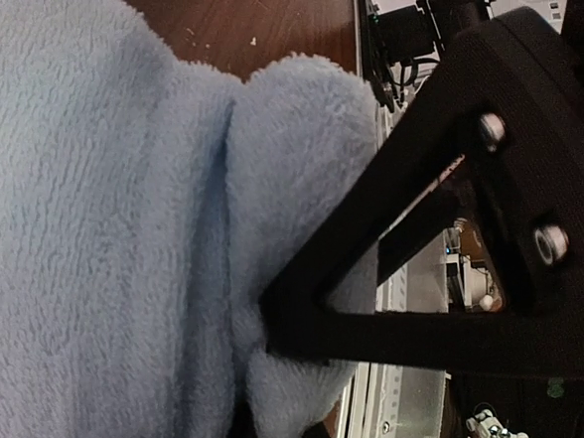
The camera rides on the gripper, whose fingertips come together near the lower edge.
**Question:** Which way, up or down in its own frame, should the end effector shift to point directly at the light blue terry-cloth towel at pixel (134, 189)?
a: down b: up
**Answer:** b

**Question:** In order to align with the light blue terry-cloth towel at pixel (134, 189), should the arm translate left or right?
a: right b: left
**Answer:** b

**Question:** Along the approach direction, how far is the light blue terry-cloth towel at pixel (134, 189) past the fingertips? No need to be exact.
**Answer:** 1 cm.

